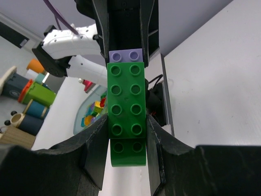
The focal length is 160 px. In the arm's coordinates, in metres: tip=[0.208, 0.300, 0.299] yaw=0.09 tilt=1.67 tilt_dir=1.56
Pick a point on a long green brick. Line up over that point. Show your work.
Long green brick: at (127, 104)
Where the gripper would land: (252, 190)
Gap right in the image ≈ 0.019 m (measured parallel to the ground, though from here the point appears left of the landing spot)
Gap up in the image ≈ -0.009 m (measured parallel to the ground, though from here the point appears above the landing spot)
Image right, in the arm's axes = (cos(yaw), sin(yaw)) = (cos(0.09), sin(0.09)) = (0.996, 0.090)
Image up, in the arm's axes = (-sin(yaw), cos(yaw)) = (-0.090, 0.996)
Move = gap right × image right + gap up × image up = 0.019 × (0.996, 0.090) + (-0.009) × (-0.090, 0.996) = (0.020, -0.007) m
Goal = tip + move = (0.208, 0.300) + (0.020, -0.007) = (0.228, 0.293) m
Length of the move = √(0.020² + (-0.007)²) = 0.021 m
Already lined up (within 0.02 m)? 0.021 ≥ 0.02, so no
